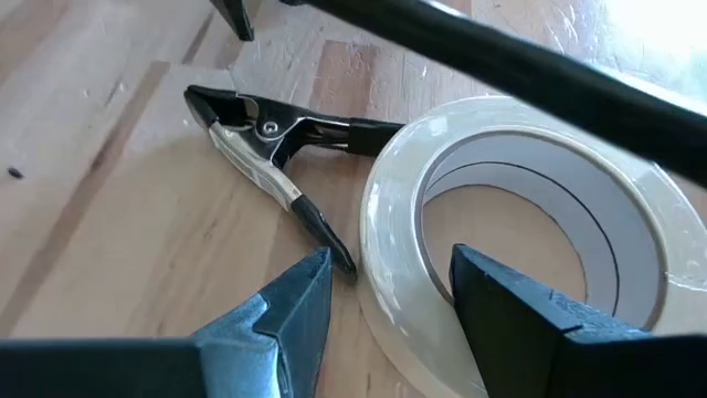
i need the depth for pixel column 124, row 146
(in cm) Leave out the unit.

13.6

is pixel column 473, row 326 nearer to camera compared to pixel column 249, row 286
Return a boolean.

True

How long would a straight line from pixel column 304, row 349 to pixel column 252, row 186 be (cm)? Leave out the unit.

7.6

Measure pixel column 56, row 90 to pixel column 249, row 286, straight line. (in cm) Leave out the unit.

11.8

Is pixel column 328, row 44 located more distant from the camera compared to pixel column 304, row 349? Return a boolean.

True

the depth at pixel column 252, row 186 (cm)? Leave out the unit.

13.3

